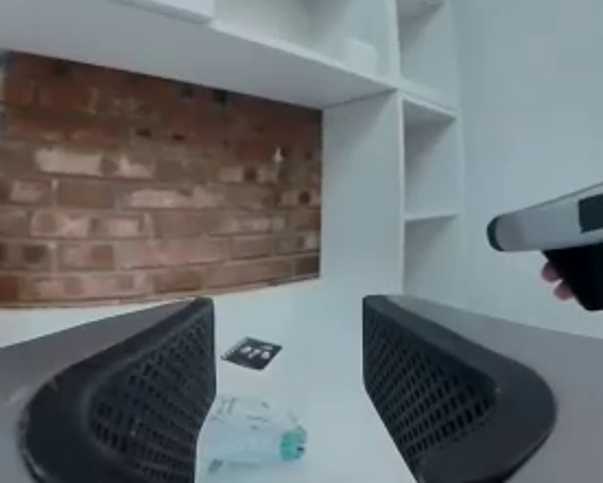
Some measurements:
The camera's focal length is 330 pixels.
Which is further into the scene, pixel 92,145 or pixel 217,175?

Pixel 217,175.

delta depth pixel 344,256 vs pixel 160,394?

0.677 metres.

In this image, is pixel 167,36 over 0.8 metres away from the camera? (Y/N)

N.

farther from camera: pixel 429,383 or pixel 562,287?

Pixel 562,287.

